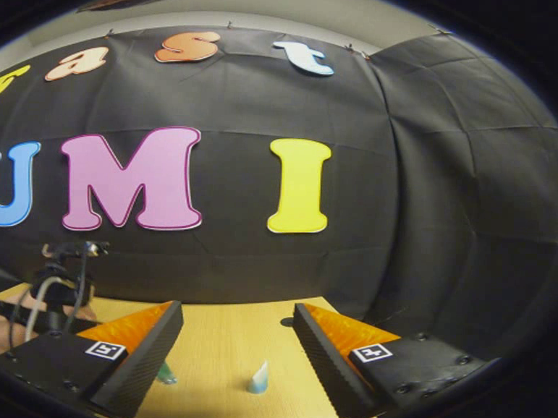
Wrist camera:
How much farther from the viewer is the surface at (x=250, y=282) than the surface at (x=150, y=90)? Give it in centimeters. Reply in plain English.
Compared with the surface at (x=150, y=90), the surface at (x=250, y=282) is farther from the lens by 18.5 cm.

How far into the scene is the surface at (x=99, y=223), counting from the camera? Give it in centimeters. Reply in plain English.
The camera sees the surface at (x=99, y=223) at a depth of 39.2 cm.

the depth at the surface at (x=237, y=173)? Give it in centimeters. Reply in plain English.
The surface at (x=237, y=173) has a depth from the camera of 49.0 cm.

distance camera the surface at (x=297, y=277)
Give it in centimeters. Reply in plain English.
The camera's distance to the surface at (x=297, y=277) comes out to 60.8 cm.

